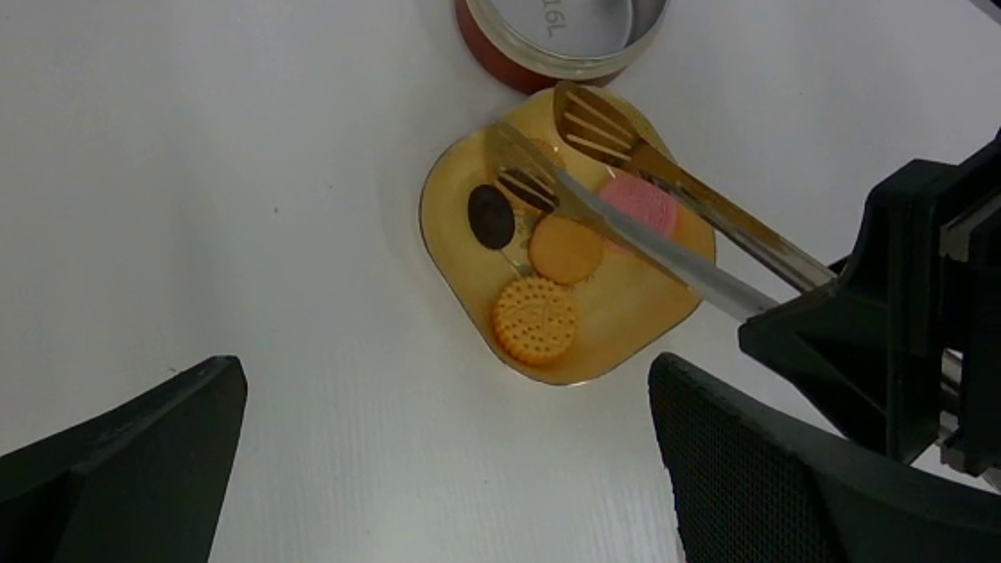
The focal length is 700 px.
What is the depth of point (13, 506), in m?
0.08
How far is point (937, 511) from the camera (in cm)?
6.5
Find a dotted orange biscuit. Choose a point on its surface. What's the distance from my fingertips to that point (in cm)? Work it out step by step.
Where the fingertips would meet: at (440, 373), depth: about 14.9 cm
Dotted orange biscuit: at (531, 316), depth: about 37.3 cm
Forward = object depth - fingertip depth = 37.3 - 14.9 = 22.4 cm
Right of the fingertips: about 5.0 cm
Down from the fingertips: about -0.1 cm
Straight-line distance = sqrt(forward^2 + right^2 + down^2) = sqrt(22.4^2 + 5.0^2 + (-0.1)^2) = 23.0 cm
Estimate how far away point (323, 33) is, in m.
0.40
